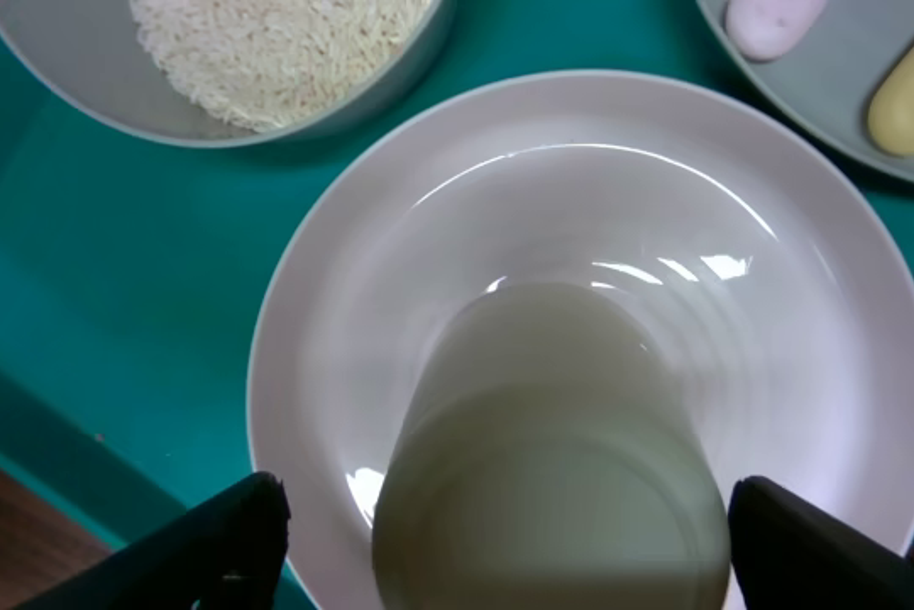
Is the bowl at pixel (x=73, y=41) to the gripper's left or to its right?
=> Left
Find how much the bowl at pixel (x=73, y=41) is above or below the end effector axis, per the wrist camera.
=> Up: 7.4 cm
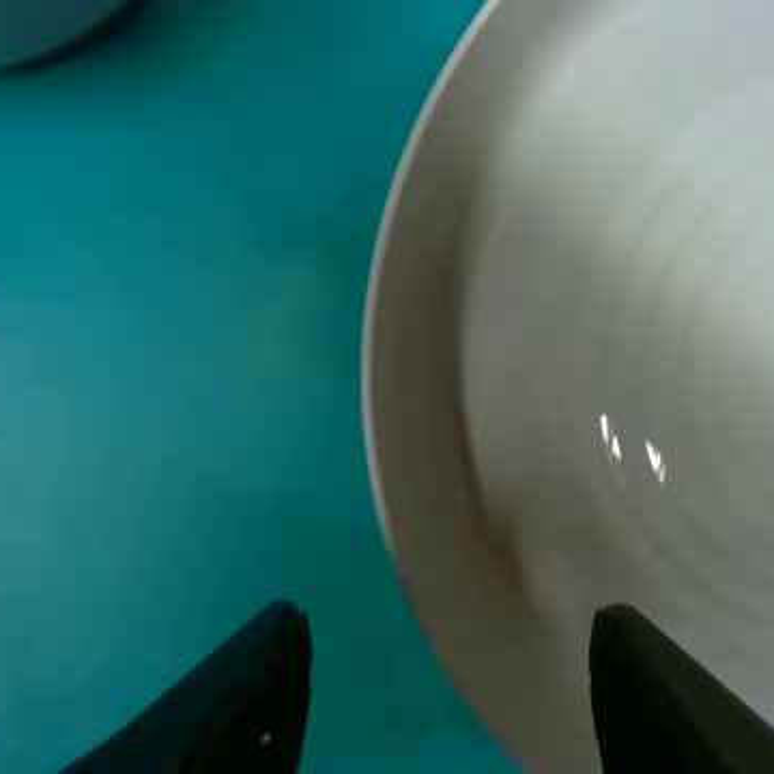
Is the bowl at pixel (x=751, y=355) to the gripper's left or to its right?
=> Right
Find how much the bowl at pixel (x=751, y=355) is above or below the end effector axis, per the wrist camera.
=> Up: 2.2 cm
